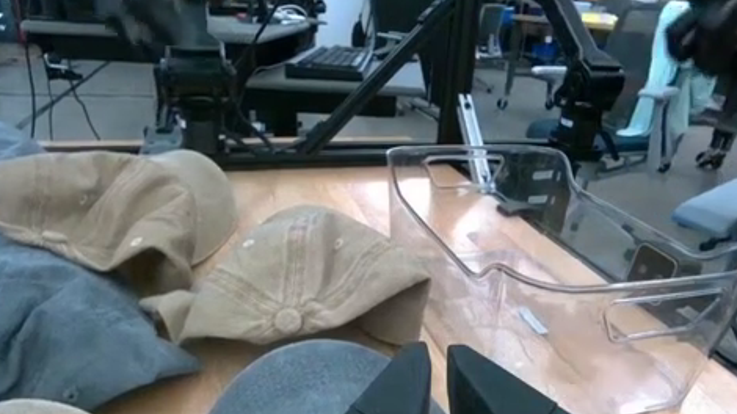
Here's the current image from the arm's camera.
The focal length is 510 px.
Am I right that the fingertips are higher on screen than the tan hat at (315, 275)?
no

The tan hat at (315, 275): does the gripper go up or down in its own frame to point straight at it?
down

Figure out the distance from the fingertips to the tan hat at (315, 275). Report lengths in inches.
around 9.4 inches

